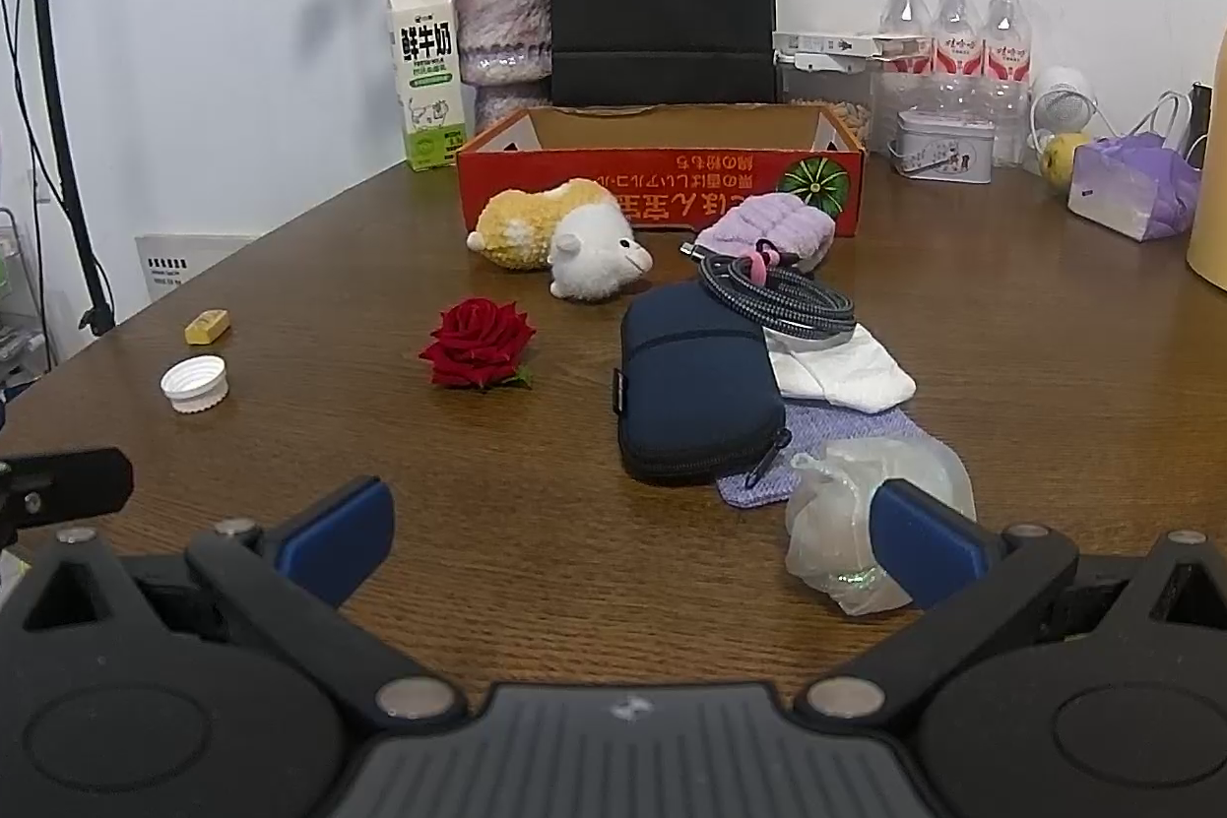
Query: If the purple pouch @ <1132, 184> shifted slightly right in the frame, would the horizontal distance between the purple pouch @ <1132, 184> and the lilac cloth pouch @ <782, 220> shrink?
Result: no
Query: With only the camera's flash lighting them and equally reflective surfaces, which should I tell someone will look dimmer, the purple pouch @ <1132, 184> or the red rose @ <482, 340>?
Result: the purple pouch
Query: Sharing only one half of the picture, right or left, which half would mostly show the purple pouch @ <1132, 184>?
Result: right
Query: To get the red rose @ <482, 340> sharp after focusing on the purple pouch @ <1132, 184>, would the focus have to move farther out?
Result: no
